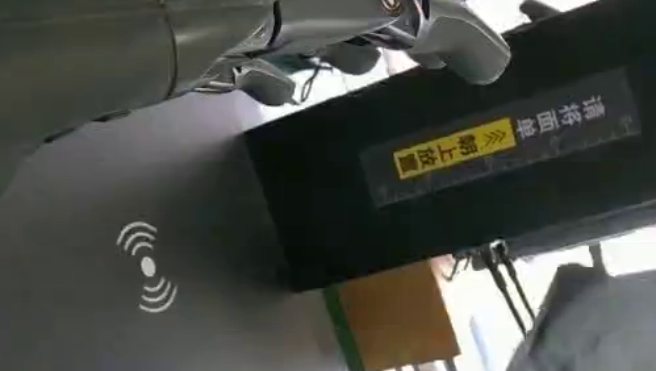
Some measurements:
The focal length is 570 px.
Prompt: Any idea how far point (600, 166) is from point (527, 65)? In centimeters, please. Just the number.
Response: 8.4

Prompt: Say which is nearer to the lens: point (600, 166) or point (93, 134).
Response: point (93, 134)

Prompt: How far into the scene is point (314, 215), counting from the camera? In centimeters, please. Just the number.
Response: 44.6

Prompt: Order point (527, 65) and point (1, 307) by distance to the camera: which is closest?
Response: point (1, 307)

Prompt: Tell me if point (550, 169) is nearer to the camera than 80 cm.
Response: yep

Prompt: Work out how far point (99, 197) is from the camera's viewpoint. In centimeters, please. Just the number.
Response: 30.0

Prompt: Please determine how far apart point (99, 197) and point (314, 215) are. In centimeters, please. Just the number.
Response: 18.2

